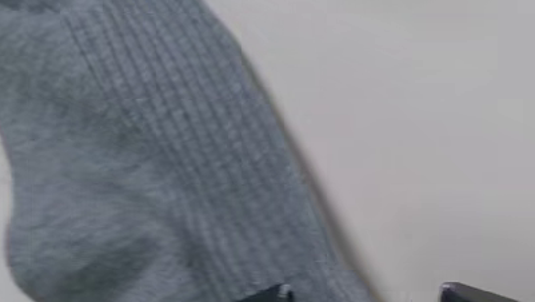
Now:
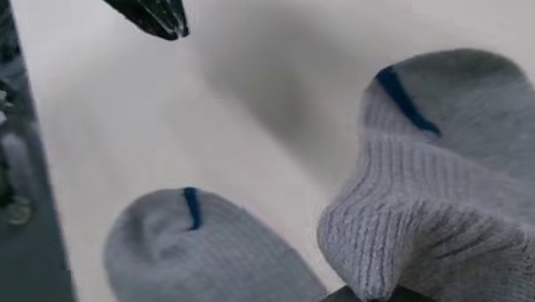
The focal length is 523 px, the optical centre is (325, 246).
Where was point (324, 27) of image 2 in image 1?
out of view
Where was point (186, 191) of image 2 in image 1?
out of view
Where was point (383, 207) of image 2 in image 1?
moved
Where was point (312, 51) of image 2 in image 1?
out of view
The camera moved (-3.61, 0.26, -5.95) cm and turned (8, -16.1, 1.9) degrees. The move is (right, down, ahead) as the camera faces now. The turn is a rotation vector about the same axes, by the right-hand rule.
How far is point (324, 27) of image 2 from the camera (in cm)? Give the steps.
Match in image 1: out of view, so can't triangulate
Depth ≈ 29.1 cm
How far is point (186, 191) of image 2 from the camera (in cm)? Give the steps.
Match in image 1: out of view, so can't triangulate
Depth ≈ 26.6 cm
